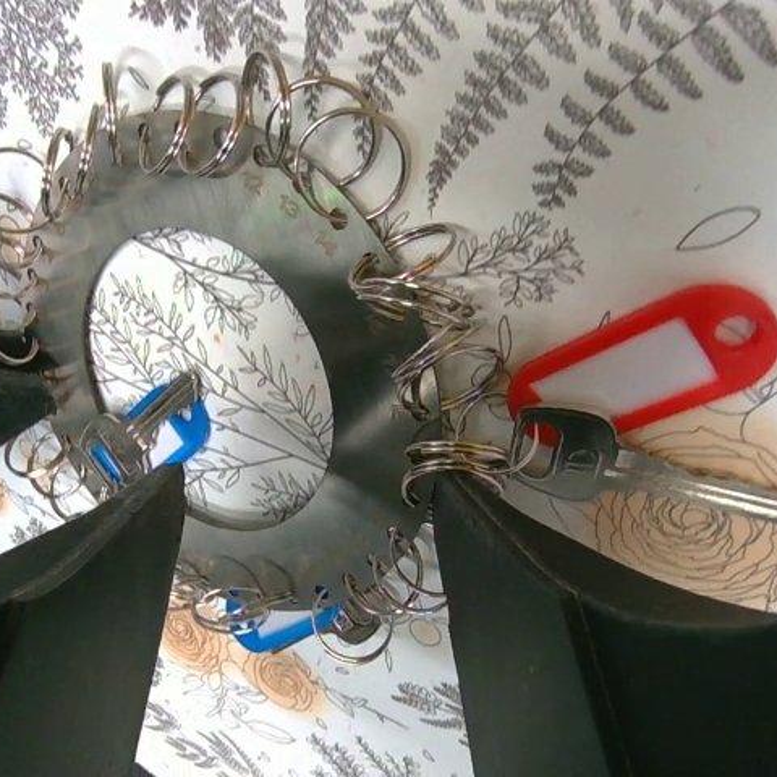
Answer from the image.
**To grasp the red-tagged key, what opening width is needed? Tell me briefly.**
Just about 2.2 cm.

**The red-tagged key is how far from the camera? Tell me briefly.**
Maybe 11.5 cm.

